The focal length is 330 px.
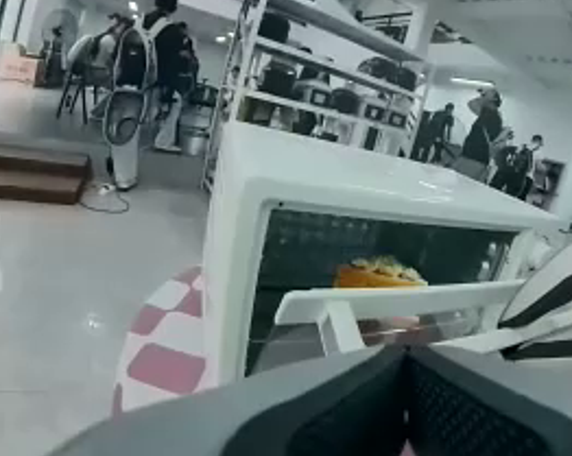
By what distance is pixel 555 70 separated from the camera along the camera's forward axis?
3.150 meters

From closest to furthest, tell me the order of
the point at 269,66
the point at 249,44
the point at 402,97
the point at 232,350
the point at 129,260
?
the point at 232,350, the point at 129,260, the point at 249,44, the point at 269,66, the point at 402,97

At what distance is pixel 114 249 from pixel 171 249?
0.333 m

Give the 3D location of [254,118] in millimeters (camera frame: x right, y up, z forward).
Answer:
(-296, 913, 2779)

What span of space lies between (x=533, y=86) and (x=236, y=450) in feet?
17.205

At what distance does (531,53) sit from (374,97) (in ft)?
8.918

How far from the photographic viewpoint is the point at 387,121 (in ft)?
10.715

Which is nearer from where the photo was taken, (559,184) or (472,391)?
(472,391)

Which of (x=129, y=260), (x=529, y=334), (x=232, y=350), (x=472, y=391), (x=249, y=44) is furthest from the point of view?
(x=249, y=44)

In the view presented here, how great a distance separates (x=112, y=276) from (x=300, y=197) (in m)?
1.813

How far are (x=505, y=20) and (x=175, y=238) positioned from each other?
4224 mm

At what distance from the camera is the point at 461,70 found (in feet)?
13.017

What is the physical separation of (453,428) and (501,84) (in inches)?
205.10

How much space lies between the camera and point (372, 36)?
107.24 inches

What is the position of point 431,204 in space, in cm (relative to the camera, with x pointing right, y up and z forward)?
(13.3, 2.1, 28.4)

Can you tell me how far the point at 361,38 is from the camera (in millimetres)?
2858

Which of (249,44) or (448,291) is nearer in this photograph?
(448,291)

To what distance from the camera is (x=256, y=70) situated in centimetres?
256.1

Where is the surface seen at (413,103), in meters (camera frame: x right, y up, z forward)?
(1.340, 1.361, 3.216)

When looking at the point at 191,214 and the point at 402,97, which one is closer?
the point at 191,214

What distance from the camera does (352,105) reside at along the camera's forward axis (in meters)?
3.043

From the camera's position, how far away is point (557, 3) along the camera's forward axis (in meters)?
2.068

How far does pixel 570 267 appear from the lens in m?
0.162
